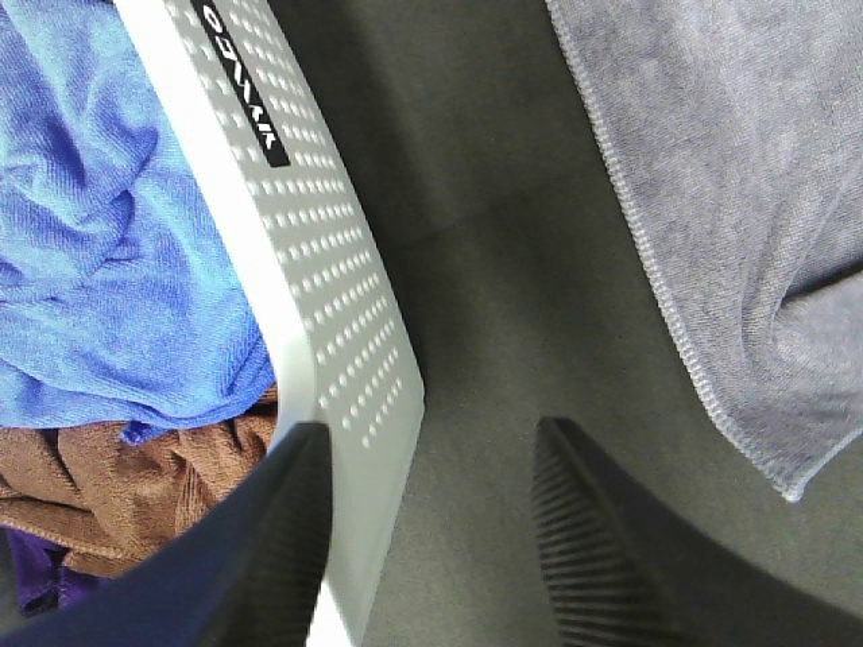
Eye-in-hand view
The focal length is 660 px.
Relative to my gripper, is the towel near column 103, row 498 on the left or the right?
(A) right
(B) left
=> B
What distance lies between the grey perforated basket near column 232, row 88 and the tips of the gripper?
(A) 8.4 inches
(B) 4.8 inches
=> B
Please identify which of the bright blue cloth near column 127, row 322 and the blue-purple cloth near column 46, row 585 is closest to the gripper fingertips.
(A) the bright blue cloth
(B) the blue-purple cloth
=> A
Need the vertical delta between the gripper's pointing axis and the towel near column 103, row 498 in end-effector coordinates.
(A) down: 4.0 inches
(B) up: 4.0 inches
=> A
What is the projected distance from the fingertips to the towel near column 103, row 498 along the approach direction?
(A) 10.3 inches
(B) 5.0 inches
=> B
